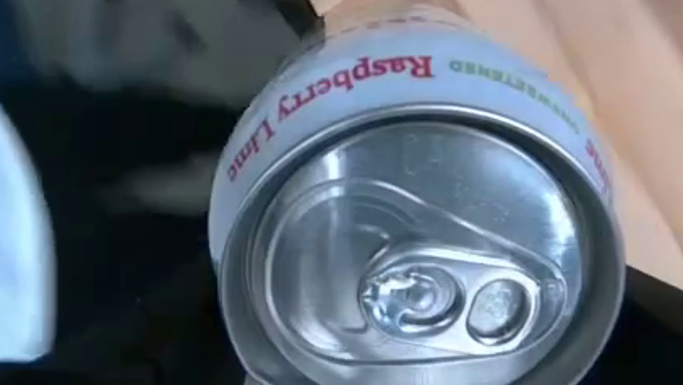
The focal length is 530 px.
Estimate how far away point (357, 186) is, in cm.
7.2
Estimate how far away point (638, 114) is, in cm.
30.0
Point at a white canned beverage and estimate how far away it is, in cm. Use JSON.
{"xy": [416, 237], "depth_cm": 7.4}
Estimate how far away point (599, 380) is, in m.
0.084
